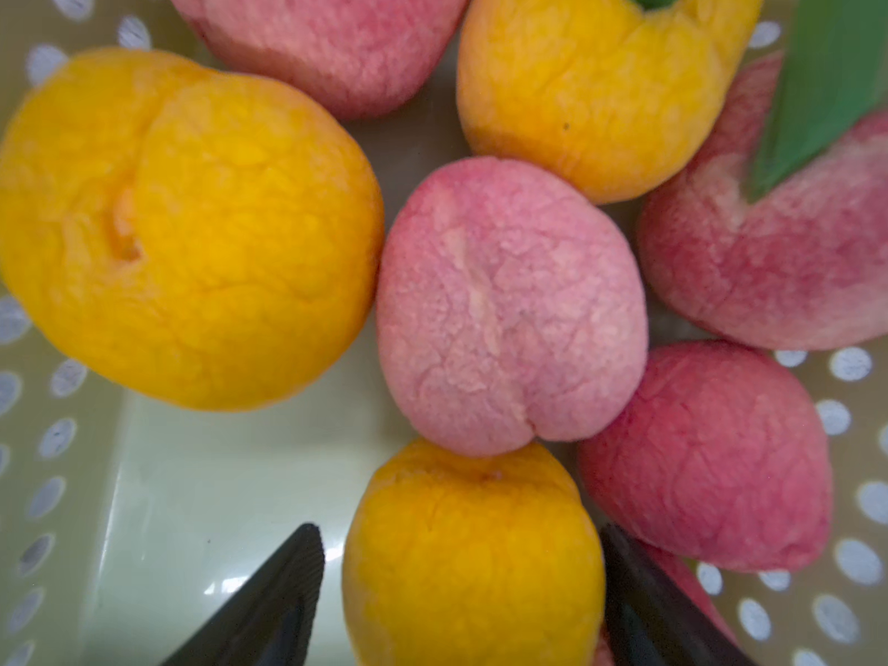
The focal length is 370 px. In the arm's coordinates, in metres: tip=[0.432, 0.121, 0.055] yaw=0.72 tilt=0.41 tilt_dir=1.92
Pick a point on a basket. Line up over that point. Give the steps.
Basket: pixel (23, 462)
Where the gripper would land: (465, 546)
Offset right in the image: about -0.101 m
Offset up in the image: about 0.024 m
Image right, in the arm's axes = (cos(yaw), sin(yaw)) = (cos(0.72), sin(0.72)) = (0.752, 0.659)
Image up, in the arm's axes = (-sin(yaw), cos(yaw)) = (-0.659, 0.752)
Move = offset right * image right + offset up * image up = -0.101 * (0.752, 0.659) + 0.024 * (-0.659, 0.752) = (-0.092, -0.049) m
Goal = tip + move = (0.432, 0.121) + (-0.092, -0.049) = (0.340, 0.072) m
Distance to move = sqrt((-0.092)^2 + (-0.049)^2) = 0.104 m
Lined up before the move (within 0.02 m)? 0.104 >= 0.02, so no
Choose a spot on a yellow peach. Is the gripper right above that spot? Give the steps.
Yellow peach: pixel (473, 576)
Where the gripper would land: (465, 546)
Offset right in the image: about -0.002 m
Offset up in the image: about 0.011 m (as if seen from straight overhead; perspective puts the point's pixel below the landing spot)
Image right, in the arm's axes = (cos(yaw), sin(yaw)) = (cos(0.72), sin(0.72)) = (0.752, 0.659)
Image up, in the arm's axes = (-sin(yaw), cos(yaw)) = (-0.659, 0.752)
Move = offset right * image right + offset up * image up = -0.002 * (0.752, 0.659) + 0.011 * (-0.659, 0.752) = (-0.009, 0.007) m
Goal = tip + move = (0.432, 0.121) + (-0.009, 0.007) = (0.423, 0.128) m
Distance to move = sqrt((-0.009)^2 + 0.007^2) = 0.011 m
Lined up (within 0.02 m)? 0.011 < 0.02, so yes
